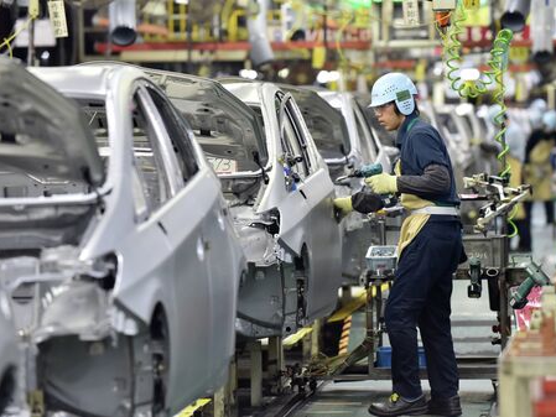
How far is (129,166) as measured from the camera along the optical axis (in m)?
11.5

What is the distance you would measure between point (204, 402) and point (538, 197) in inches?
968

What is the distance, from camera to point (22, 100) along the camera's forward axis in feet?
36.8

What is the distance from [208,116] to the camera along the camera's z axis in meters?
16.7

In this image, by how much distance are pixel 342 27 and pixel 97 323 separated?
28.8 m

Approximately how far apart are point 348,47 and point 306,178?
2813 centimetres

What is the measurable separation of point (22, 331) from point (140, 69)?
3172mm

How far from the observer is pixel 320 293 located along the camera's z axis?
17167mm

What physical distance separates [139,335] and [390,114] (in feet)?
15.7

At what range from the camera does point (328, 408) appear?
17.2m

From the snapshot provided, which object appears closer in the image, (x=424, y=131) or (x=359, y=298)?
(x=424, y=131)

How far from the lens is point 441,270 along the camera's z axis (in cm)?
1563

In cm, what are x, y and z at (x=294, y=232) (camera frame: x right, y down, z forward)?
(9, 13, 1615)

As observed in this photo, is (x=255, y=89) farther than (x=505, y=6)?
No

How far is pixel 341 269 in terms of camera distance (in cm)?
1830

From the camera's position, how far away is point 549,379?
32.2ft

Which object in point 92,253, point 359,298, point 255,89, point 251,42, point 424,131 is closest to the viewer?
point 92,253

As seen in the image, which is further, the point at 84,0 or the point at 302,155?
the point at 84,0

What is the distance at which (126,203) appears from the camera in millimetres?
11211

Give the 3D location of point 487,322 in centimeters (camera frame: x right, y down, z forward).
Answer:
(153, 83, 2087)

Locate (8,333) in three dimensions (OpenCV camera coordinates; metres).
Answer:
(-0.88, 0.41, 9.32)

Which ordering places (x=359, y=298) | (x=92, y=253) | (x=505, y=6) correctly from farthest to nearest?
(x=505, y=6) → (x=359, y=298) → (x=92, y=253)

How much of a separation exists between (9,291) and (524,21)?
59.0 feet
